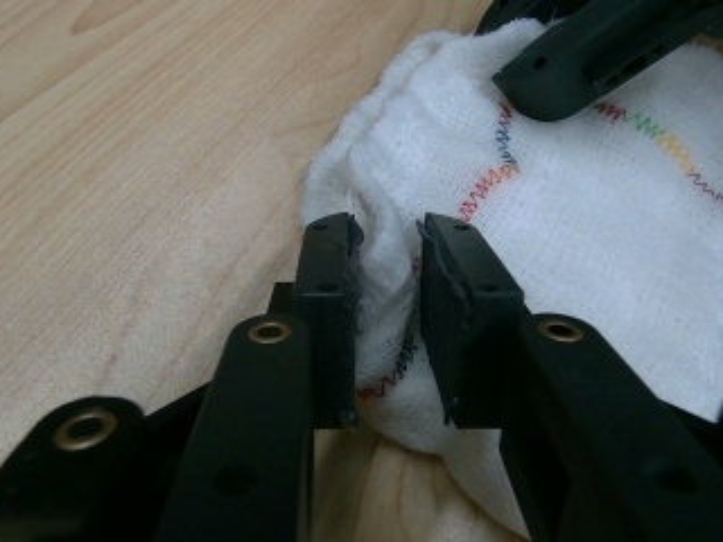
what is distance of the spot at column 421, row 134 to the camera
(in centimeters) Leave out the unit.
10.7

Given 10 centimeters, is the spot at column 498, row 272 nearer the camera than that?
Yes.

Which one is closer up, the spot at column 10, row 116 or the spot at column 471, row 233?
spot at column 471, row 233

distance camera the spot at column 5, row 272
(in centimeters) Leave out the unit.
10.3

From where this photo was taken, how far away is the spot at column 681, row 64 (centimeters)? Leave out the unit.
13.1

